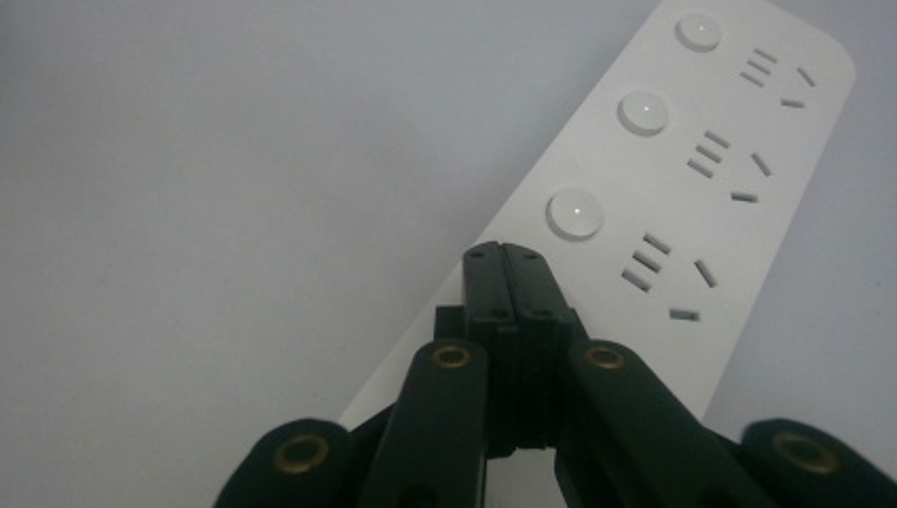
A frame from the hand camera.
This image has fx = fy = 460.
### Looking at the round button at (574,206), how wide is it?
1.5 cm.

